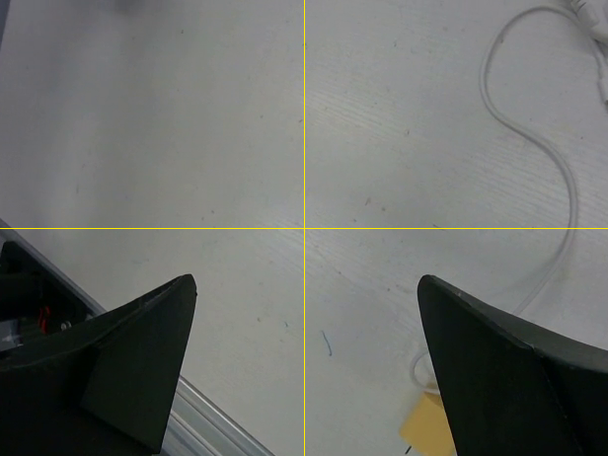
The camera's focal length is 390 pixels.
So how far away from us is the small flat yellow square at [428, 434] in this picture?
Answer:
28.7 centimeters
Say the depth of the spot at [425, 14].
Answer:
31.3 centimeters
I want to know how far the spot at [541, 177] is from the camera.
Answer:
27.7 centimeters
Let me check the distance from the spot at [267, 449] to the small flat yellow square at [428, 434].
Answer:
17.7 centimeters
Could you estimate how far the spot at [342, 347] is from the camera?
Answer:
34.7 centimeters
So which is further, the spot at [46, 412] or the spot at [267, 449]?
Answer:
the spot at [267, 449]
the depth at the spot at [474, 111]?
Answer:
29.7 centimeters
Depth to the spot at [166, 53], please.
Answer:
44.1 centimeters
